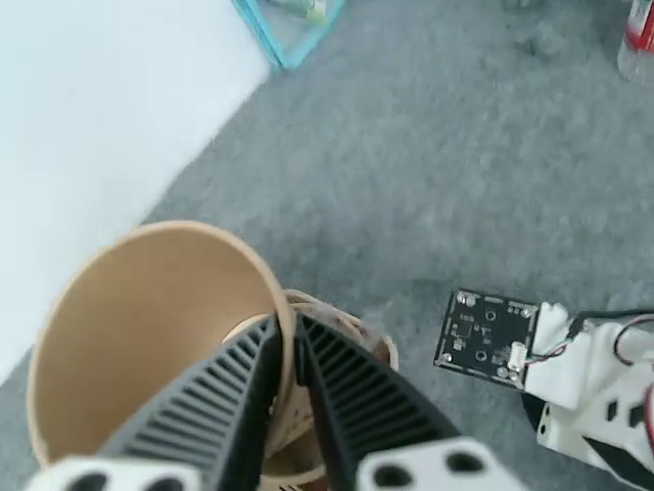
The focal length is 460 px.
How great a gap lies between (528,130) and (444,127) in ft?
0.21

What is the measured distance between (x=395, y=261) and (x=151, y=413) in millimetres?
272

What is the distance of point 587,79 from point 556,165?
82 mm

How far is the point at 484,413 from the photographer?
30.1cm

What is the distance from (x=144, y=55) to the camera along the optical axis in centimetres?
43.9

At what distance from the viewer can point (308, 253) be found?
0.36 meters

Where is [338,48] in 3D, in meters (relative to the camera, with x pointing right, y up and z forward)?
(0.018, 0.174, 0.419)

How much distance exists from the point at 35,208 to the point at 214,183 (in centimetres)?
17.0

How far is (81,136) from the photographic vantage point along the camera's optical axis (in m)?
0.43

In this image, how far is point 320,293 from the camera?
0.35 m

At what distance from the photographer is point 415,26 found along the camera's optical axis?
0.41 metres

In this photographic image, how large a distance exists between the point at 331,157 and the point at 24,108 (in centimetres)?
26.9

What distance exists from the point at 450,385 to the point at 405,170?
6.45 inches

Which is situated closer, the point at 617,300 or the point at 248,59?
the point at 617,300

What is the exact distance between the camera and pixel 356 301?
1.112 ft

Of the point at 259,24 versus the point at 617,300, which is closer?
the point at 617,300

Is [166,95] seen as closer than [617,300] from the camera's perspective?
No

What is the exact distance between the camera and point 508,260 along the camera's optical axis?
32.9cm

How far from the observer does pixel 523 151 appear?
0.36 meters

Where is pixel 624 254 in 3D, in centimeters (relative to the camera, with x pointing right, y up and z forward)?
(20.8, -0.8, 31.6)

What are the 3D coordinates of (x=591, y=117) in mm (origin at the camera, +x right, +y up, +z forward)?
(208, 95, 356)
